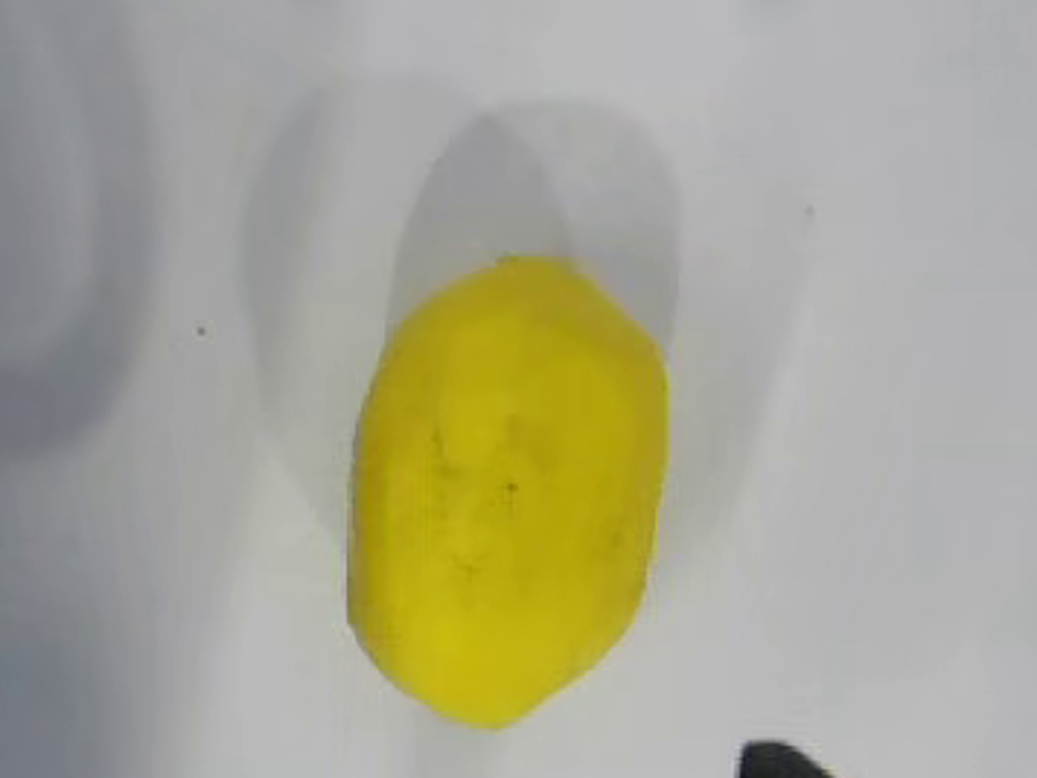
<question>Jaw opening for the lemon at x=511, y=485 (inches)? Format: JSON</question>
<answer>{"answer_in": 1.7}</answer>
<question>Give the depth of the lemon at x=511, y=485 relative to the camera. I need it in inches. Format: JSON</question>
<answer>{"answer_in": 7.6}</answer>
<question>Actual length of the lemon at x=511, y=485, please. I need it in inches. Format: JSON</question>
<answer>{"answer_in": 2.7}</answer>
